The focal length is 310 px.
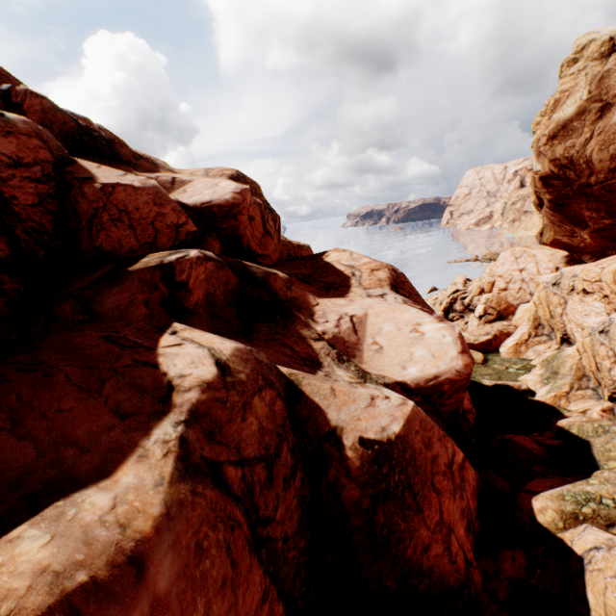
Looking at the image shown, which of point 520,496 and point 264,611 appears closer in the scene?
point 264,611

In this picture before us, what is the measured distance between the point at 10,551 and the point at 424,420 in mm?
10188

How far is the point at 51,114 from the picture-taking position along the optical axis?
18.1 m

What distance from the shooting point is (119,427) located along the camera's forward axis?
6.28 metres

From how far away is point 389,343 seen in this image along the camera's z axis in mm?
14898

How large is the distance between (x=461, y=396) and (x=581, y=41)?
3234 inches

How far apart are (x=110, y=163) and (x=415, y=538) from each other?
2429 centimetres

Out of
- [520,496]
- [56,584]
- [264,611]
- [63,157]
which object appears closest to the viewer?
[56,584]

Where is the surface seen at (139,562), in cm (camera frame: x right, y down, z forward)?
(-220, 332, 402)

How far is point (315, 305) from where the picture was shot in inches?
669

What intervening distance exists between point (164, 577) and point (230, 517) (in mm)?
2134

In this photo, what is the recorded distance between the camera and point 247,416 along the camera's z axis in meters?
8.16

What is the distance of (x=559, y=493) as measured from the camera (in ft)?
40.4

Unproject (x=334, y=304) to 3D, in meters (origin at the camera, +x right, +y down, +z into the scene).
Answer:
(1.48, -0.19, 17.19)

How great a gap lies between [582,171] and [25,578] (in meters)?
34.1

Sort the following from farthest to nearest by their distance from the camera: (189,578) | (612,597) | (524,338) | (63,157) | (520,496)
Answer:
1. (524,338)
2. (63,157)
3. (520,496)
4. (612,597)
5. (189,578)

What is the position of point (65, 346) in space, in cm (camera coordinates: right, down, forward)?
(-659, 106, 839)

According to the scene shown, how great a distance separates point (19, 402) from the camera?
6.34 m

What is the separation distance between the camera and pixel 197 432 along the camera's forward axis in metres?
6.80

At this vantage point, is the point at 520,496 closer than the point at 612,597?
No

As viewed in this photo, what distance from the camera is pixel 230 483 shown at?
665 cm

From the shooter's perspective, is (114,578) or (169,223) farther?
(169,223)

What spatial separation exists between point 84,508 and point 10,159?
602 inches
